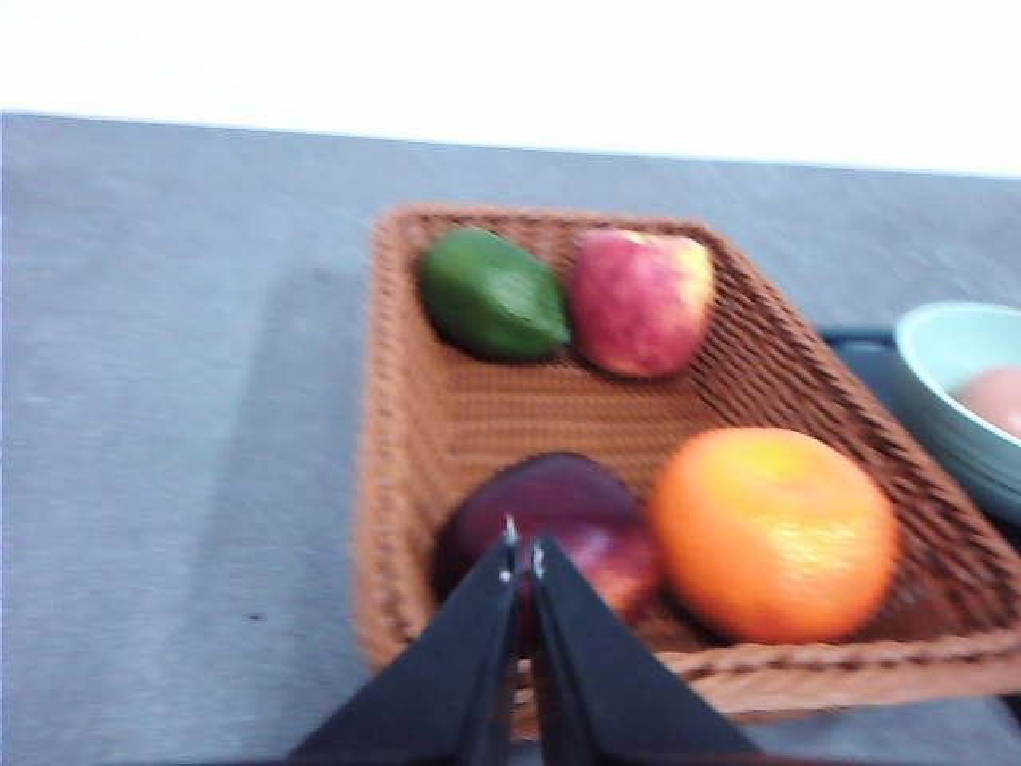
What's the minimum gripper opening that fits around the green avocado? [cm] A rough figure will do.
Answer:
6cm.
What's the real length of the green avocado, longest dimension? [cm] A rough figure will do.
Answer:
8cm.
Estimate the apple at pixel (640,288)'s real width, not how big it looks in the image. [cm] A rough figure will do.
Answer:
7cm.
